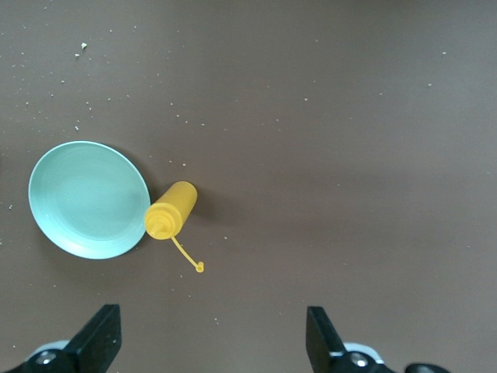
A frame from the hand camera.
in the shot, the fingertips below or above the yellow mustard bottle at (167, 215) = below
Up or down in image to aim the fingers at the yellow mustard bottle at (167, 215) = up
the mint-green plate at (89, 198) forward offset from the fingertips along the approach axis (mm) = 371
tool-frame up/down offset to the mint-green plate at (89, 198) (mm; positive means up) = 16
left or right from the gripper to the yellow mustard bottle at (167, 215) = left
